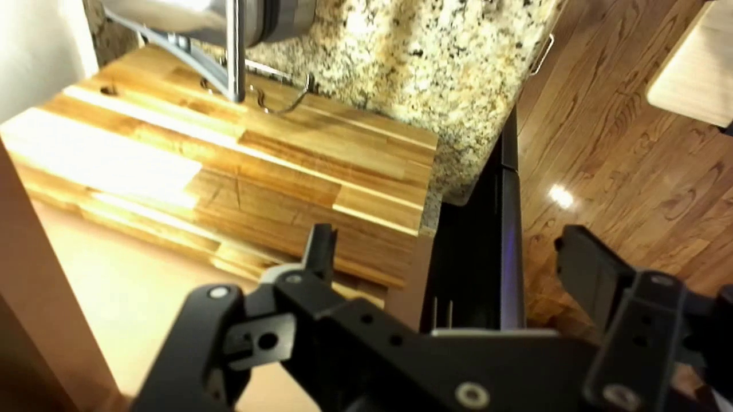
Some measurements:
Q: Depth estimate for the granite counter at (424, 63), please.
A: 0.639 m.
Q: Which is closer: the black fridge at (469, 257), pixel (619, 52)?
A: The black fridge at (469, 257).
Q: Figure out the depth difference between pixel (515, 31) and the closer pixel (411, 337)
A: 0.495 m.
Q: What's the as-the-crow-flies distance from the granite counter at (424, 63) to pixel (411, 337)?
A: 0.610 m.
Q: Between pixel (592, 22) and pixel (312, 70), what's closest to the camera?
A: Pixel (312, 70).
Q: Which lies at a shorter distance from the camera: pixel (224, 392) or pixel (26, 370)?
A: Pixel (224, 392).
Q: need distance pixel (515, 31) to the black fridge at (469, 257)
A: 0.388 m.
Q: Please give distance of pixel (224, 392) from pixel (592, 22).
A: 1.701 m.
